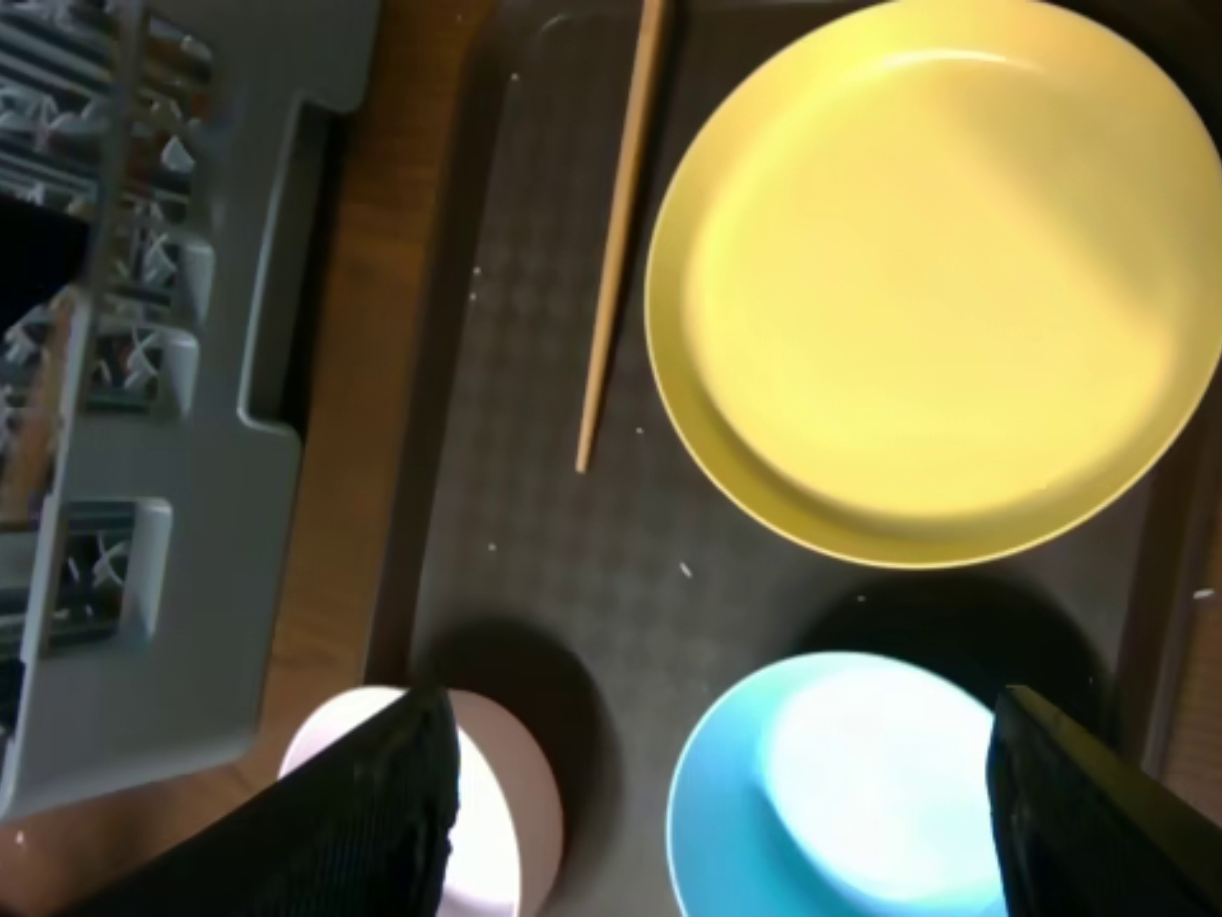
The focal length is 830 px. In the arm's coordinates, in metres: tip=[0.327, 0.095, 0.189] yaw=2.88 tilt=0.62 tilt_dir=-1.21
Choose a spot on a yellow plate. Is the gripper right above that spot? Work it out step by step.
Yellow plate: pixel (943, 263)
Where the gripper would land: (939, 598)
Gap right in the image ≈ 0.003 m
Gap up in the image ≈ 0.112 m
Image right, in the arm's axes = (cos(yaw), sin(yaw)) = (cos(2.88), sin(2.88)) = (-0.966, 0.259)
Image up, in the arm's axes = (-sin(yaw), cos(yaw)) = (-0.259, -0.966)
Move = gap right · image right + gap up · image up = 0.003 · (-0.966, 0.259) + 0.112 · (-0.259, -0.966) = (-0.032, -0.107) m
Target = tip + move = (0.327, 0.095) + (-0.032, -0.107) = (0.295, -0.012) m
Distance to move = √((-0.032)² + (-0.107)²) = 0.112 m
Lined up (within 0.02 m)? 0.112 ≥ 0.02, so no
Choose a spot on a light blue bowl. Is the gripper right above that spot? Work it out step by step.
Light blue bowl: pixel (831, 806)
Where the gripper would land: (939, 598)
Gap right in the image ≈ -0.036 m
Gap up in the image ≈ -0.072 m
Image right, in the arm's axes = (cos(yaw), sin(yaw)) = (cos(2.88), sin(2.88)) = (-0.966, 0.259)
Image up, in the arm's axes = (-sin(yaw), cos(yaw)) = (-0.259, -0.966)
Move = gap right · image right + gap up · image up = -0.036 · (-0.966, 0.259) + (-0.072) · (-0.259, -0.966) = (0.053, 0.060) m
Target = tip + move = (0.327, 0.095) + (0.053, 0.060) = (0.380, 0.155) m
Distance to move = √(0.053² + 0.060²) = 0.080 m
Lined up (within 0.02 m)? 0.080 ≥ 0.02, so no
